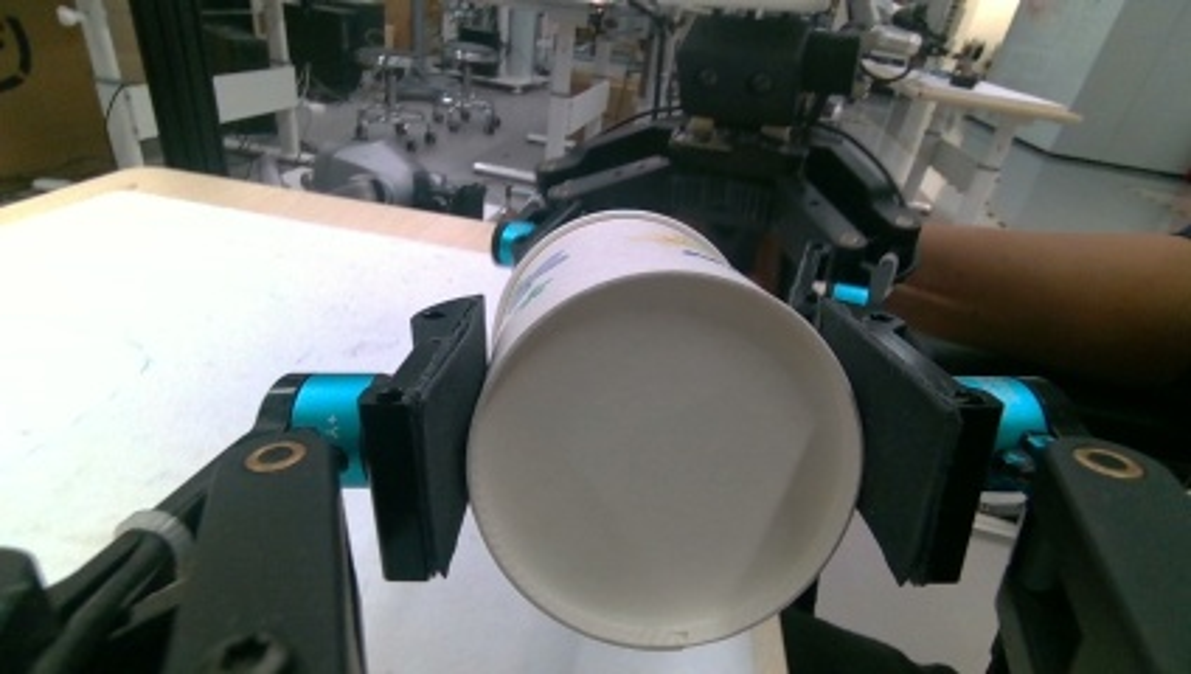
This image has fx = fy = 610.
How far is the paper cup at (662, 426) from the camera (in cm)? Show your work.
Real size ≈ 5.4 cm
Edge pixels: (525, 596), (767, 297)
Size in the image = √((767 − 525)² + (596 − 297)²) = 385 px
Depth = focal length × real size ÷ size in the image = 610 × 5.4 ÷ 385 = 8.6 cm
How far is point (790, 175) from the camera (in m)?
0.204
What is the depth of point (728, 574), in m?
0.087
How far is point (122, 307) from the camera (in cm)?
35.3
